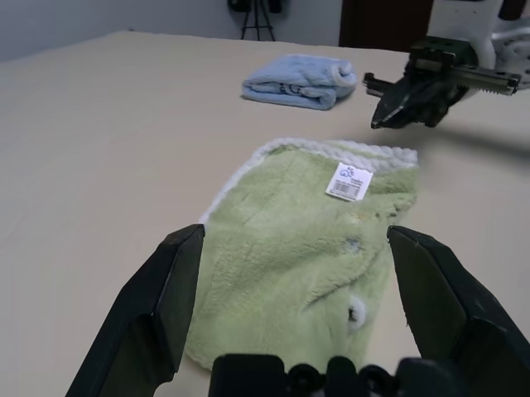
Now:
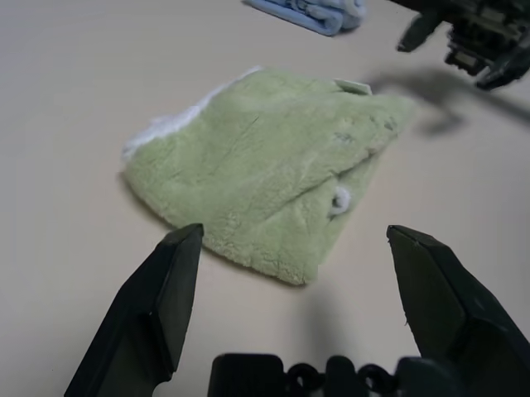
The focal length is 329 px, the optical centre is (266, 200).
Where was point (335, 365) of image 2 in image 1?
on the gripper
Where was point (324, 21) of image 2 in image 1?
[318, 98]
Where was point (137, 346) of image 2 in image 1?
on the gripper
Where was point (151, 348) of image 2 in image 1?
on the gripper
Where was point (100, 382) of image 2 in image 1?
on the gripper
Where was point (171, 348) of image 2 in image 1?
on the gripper
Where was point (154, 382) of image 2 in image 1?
on the gripper
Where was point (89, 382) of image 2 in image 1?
on the gripper
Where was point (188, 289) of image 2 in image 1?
on the gripper
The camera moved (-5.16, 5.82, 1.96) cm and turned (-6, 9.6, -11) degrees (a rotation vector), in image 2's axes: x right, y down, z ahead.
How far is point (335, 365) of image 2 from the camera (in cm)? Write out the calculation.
Same point in image 1: it moves with the camera, so can't triangulate
Depth by eye ≈ 6.7 cm
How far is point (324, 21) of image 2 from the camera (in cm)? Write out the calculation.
Same point in image 1: (318, 98)
Lens distortion: small
Corrected for the turn = (318, 98) rotated by (6, -9.6, 11) degrees = (286, 68)
Disparity in y = 68 − 21 = 47 px
Pixels from centre = 68 − 200 = -132 px
Depth = (focal length × move down − pixels from centre × move ahead) ÷ disparity = (329 × 5.82 − (-132) × 1.96) ÷ 47 = (1914.78 − (-258.72)) ÷ 47 = 2173.5 ÷ 47 = 46.2 cm
